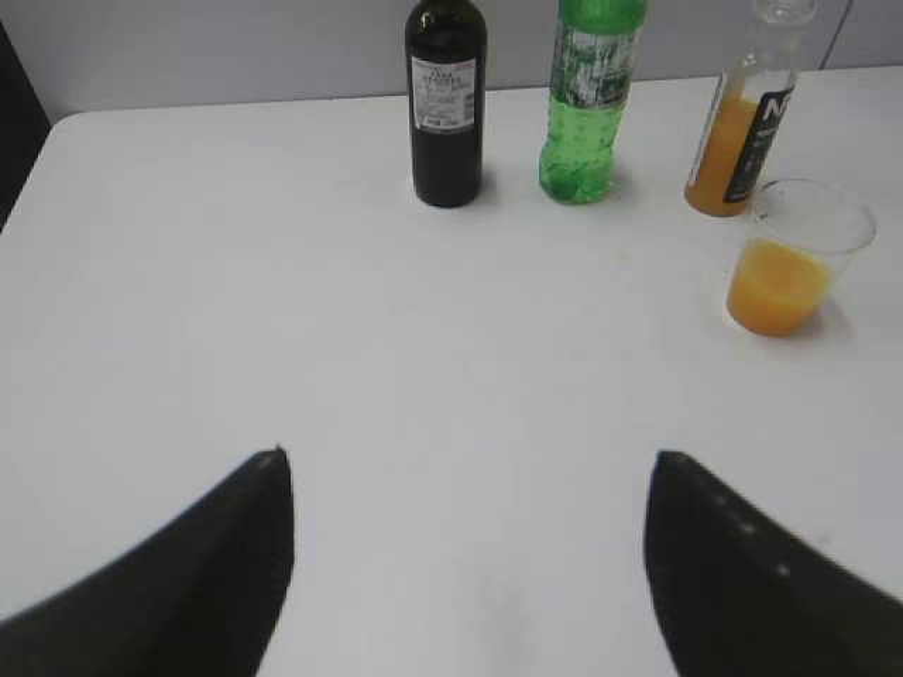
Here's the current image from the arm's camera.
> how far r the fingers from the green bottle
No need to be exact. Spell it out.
forty-four centimetres
